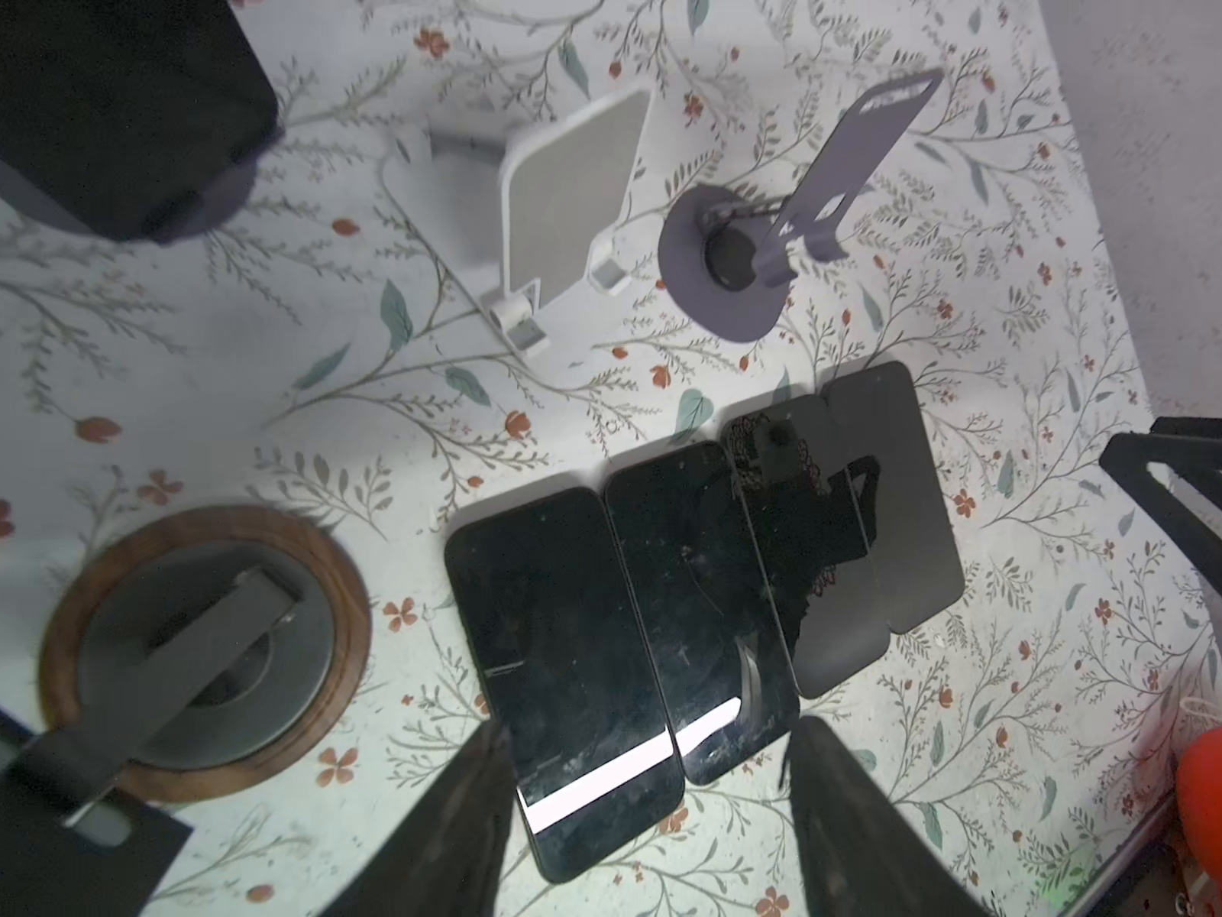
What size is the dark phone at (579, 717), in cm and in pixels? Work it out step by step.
Real size ~ 14.6 cm
Edges: (516, 509), (619, 846)
Apparent size = sqrt((619 - 516)**2 + (846 - 509)**2) = 352 px
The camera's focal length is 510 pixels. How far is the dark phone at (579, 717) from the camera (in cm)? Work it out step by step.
Depth = focal length * real size / apparent size = 510 * 14.6 / 352 = 21.2 cm
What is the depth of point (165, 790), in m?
0.170
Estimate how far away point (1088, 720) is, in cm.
36.8
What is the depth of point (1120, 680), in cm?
38.8
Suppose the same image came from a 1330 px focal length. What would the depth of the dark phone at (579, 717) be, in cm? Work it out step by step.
Depth = focal length * real size / apparent size = 1330 * 14.6 / 352 = 55.2 cm
